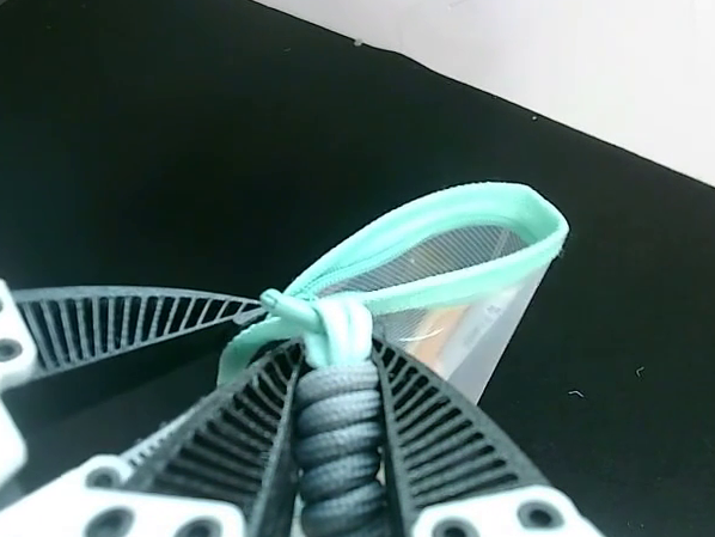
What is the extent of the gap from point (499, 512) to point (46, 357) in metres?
0.115

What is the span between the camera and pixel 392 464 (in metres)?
0.094

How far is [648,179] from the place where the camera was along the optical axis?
1.494ft

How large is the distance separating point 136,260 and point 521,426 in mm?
318

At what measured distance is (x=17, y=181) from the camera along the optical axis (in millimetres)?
490

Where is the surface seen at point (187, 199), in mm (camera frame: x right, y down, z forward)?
(-145, -59, 469)

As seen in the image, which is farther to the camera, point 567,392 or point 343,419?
point 567,392

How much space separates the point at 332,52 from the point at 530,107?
206mm

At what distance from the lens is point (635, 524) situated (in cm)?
32.4

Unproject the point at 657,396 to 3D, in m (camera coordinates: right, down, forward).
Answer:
(0.204, 0.087, 0.360)

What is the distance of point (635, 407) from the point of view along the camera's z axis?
358mm

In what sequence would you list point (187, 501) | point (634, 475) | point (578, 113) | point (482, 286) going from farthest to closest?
point (578, 113) → point (634, 475) → point (482, 286) → point (187, 501)

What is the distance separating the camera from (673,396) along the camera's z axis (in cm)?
36.0

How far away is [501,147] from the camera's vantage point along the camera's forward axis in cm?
47.9

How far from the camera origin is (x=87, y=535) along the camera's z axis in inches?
2.82

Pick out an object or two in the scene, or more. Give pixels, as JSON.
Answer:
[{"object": "braided cord", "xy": [337, 423]}]

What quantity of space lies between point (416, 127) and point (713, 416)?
32.7 cm

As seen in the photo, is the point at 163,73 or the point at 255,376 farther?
the point at 163,73
